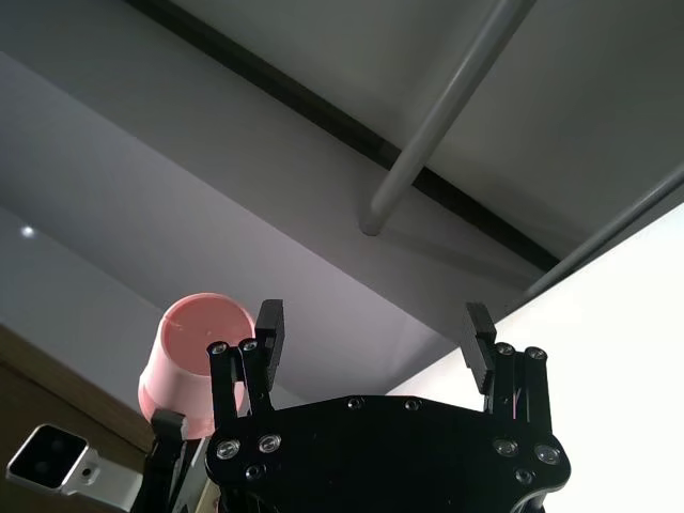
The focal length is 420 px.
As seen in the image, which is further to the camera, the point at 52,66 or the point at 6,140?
the point at 6,140

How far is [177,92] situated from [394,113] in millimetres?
476

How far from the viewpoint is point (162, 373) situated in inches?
9.11

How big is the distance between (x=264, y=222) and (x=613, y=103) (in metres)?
0.671

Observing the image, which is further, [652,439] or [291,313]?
[291,313]

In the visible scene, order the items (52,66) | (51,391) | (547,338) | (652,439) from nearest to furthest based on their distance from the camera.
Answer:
(652,439) < (547,338) < (52,66) < (51,391)

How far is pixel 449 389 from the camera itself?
0.615 m

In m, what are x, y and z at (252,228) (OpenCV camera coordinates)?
(-0.173, -0.062, 0.796)

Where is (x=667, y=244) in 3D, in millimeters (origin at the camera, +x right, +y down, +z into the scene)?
(284, -15, 367)

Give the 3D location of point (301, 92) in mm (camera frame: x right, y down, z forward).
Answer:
(-110, -436, 1086)

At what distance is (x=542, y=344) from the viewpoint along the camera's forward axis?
458 millimetres

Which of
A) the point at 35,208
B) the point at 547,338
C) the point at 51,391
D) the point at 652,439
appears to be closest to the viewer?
the point at 652,439

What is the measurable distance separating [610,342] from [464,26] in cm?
65.9

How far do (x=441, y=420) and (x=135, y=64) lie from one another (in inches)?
41.08

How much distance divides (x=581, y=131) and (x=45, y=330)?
1222mm

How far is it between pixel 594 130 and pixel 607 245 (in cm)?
21.9

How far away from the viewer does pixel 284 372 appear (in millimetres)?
1081

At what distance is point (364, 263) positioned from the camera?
809 millimetres

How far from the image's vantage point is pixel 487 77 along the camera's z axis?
2.654 feet

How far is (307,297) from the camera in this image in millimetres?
855

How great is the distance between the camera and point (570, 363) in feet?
1.292

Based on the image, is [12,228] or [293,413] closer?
[293,413]

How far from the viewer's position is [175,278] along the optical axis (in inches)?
39.36
